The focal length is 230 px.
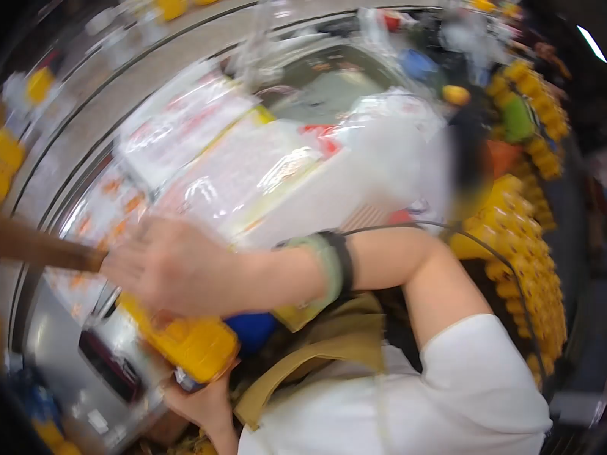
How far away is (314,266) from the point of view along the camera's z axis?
8.20 inches

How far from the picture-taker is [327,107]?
55.7 cm

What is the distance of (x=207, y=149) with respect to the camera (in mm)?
384

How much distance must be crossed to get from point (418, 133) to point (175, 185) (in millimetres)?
519

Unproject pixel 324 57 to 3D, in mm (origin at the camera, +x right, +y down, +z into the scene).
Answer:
(47, -471, 520)

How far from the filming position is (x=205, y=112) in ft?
1.308

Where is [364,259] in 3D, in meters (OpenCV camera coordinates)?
(0.059, 0.031, 0.220)

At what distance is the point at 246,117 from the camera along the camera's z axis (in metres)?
0.409

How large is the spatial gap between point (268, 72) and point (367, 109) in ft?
0.801

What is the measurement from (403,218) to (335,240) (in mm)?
258

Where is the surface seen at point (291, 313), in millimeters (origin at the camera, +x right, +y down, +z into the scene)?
(-21, 137, 356)

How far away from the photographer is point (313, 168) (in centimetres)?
40.7

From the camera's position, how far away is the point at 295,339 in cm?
38.8

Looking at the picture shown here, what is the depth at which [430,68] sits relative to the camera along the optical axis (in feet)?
1.699

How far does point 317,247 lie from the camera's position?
215 millimetres
